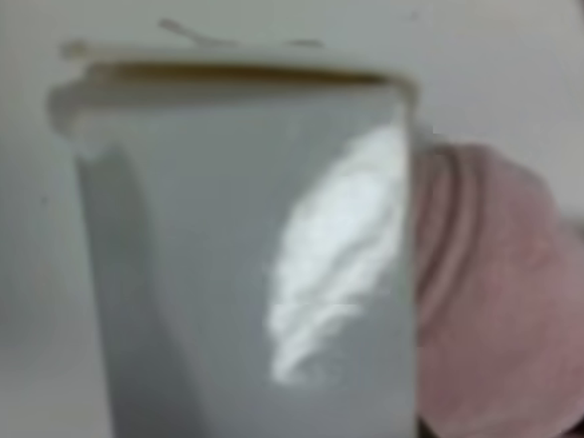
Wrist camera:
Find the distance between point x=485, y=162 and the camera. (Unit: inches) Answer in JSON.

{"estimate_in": 9.2}

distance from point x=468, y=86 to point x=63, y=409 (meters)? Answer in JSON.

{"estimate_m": 0.187}

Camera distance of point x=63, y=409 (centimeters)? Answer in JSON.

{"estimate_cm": 29.6}

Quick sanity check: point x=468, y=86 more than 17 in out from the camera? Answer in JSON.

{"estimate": false}

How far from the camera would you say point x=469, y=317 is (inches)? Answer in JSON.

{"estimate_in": 8.6}

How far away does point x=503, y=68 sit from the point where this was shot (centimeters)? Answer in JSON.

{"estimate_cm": 29.0}

